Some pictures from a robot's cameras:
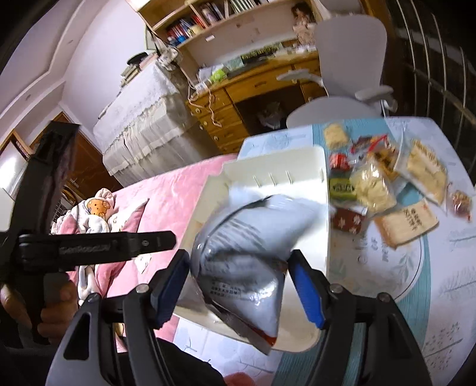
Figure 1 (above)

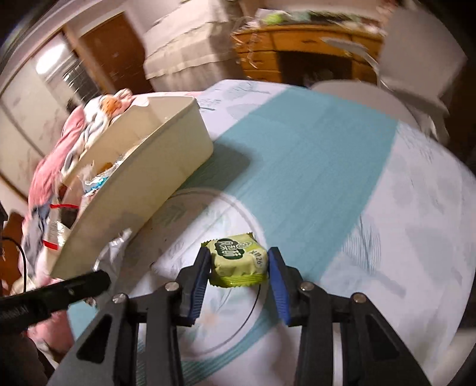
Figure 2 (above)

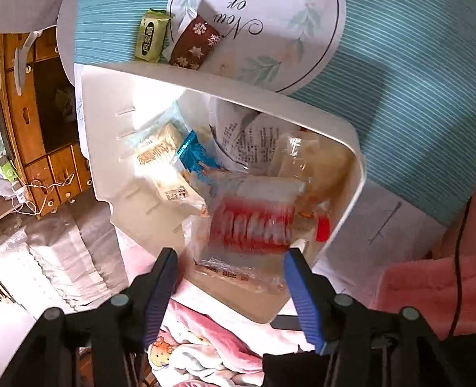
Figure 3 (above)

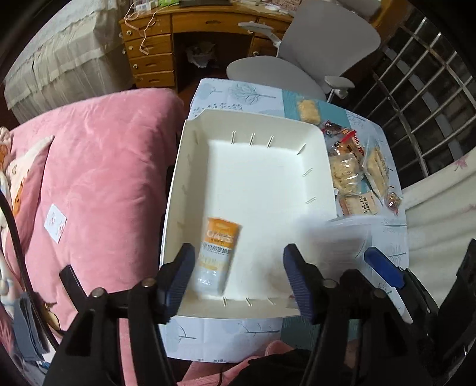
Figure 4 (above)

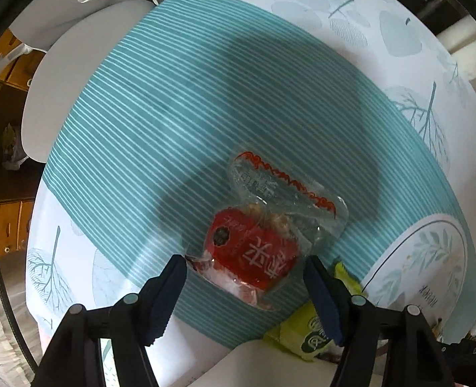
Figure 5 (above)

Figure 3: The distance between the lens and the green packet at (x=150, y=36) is twenty-three centimetres.
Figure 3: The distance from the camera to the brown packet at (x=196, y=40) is twenty centimetres.
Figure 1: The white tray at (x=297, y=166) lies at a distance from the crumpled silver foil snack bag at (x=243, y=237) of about twenty-nine centimetres.
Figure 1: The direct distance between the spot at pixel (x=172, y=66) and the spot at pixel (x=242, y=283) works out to one hundred sixty-one centimetres.
